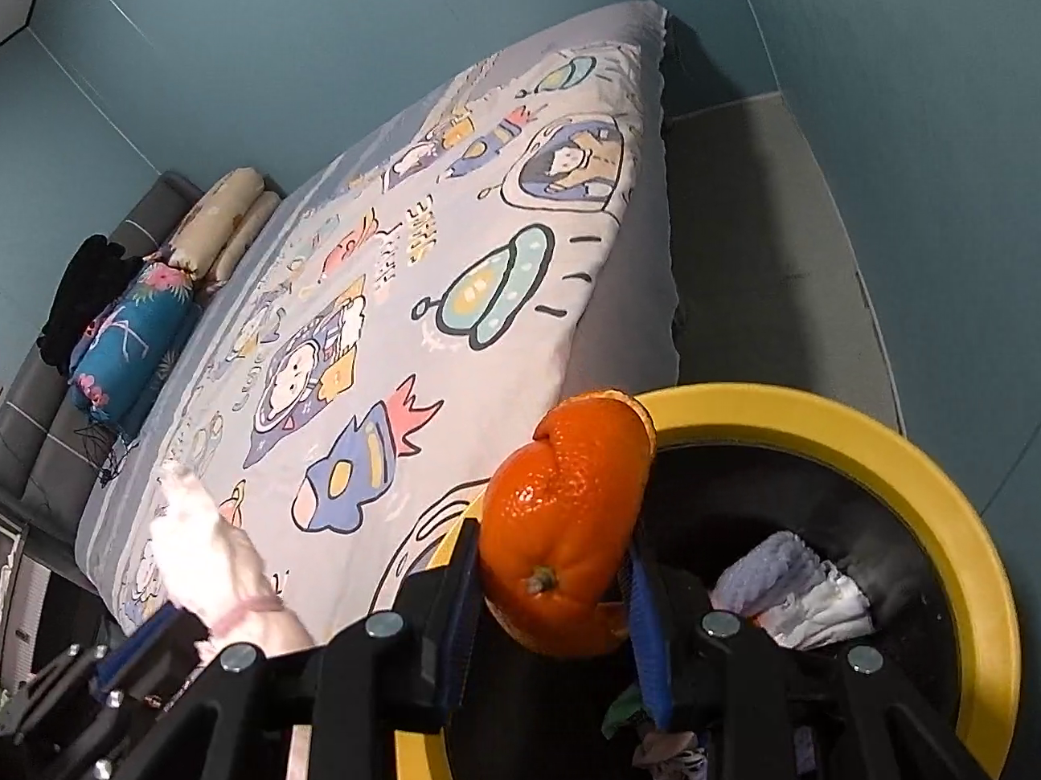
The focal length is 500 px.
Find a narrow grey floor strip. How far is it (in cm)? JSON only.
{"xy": [778, 259], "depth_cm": 92.0}
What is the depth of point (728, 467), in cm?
23.1
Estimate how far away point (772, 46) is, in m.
1.015
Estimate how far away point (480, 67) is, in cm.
128.0
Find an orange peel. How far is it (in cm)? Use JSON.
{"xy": [565, 518], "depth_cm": 9.9}
